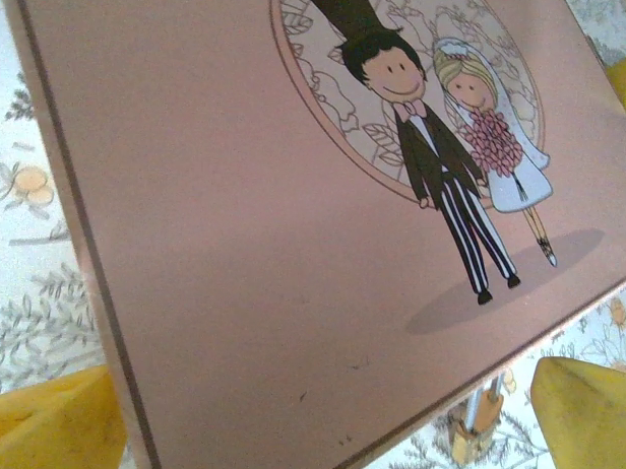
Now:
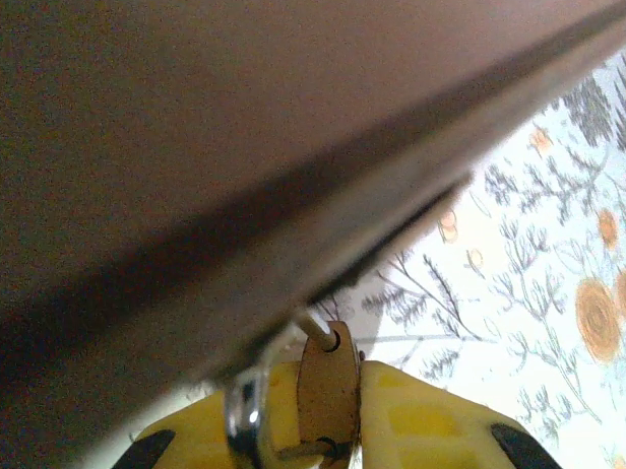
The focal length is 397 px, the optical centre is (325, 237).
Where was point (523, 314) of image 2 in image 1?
hidden
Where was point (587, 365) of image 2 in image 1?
hidden
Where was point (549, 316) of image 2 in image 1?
hidden
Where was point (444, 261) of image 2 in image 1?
[512, 407]
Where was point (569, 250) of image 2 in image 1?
[593, 349]
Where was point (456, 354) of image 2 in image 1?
[535, 468]
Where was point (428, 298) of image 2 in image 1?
[509, 439]
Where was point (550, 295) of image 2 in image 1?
hidden
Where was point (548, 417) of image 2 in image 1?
out of view
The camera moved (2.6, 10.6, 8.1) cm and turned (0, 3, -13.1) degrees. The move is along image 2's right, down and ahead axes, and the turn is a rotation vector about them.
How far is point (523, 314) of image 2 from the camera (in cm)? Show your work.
In image 1: hidden, so can't triangulate
Depth ≈ 15.9 cm
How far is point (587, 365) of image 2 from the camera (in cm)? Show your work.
In image 1: hidden, so can't triangulate
Depth ≈ 17.6 cm
